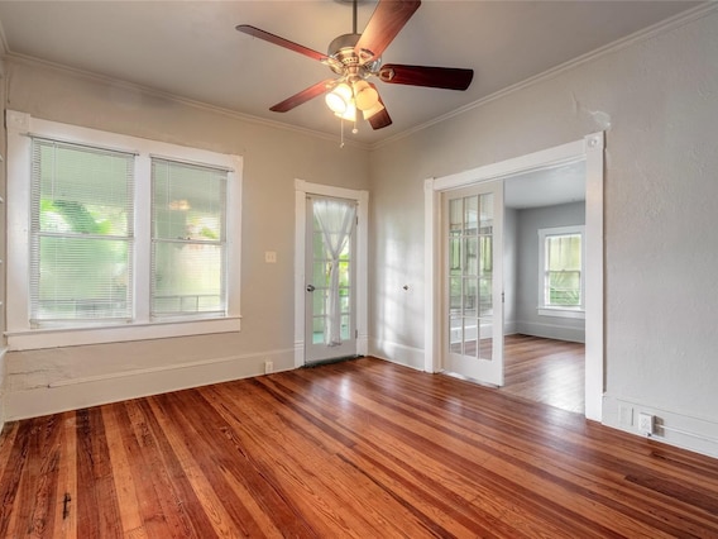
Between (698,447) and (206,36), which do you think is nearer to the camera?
(698,447)

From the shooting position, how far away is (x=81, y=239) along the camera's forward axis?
10.7 feet

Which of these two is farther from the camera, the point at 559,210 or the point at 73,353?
the point at 559,210

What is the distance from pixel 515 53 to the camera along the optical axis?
9.21ft

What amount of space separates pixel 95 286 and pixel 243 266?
1291 mm

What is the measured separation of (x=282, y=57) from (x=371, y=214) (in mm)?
2374

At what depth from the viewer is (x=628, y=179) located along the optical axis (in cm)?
260

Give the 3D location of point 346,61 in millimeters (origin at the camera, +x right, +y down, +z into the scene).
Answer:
(-68, -1228, 2188)

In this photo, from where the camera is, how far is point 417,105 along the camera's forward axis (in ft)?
12.3

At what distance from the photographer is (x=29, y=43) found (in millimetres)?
2848

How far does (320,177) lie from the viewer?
182 inches

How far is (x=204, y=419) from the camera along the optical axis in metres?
2.94

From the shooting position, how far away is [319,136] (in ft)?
15.0

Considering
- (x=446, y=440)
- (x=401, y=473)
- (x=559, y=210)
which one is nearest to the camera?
(x=401, y=473)

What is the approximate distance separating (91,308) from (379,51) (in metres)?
3.15

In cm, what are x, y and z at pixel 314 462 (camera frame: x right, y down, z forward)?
(-27, 117, 226)

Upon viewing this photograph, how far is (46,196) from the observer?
313 centimetres

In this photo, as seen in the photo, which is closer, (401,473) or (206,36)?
(401,473)

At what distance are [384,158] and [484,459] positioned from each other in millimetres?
3690

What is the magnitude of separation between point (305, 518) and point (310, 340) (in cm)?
279

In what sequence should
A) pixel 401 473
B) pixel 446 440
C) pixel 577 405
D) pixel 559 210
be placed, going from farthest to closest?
pixel 559 210, pixel 577 405, pixel 446 440, pixel 401 473

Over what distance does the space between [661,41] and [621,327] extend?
2.00m

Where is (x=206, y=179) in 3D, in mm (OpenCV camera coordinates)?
(-1567, -935, 3892)
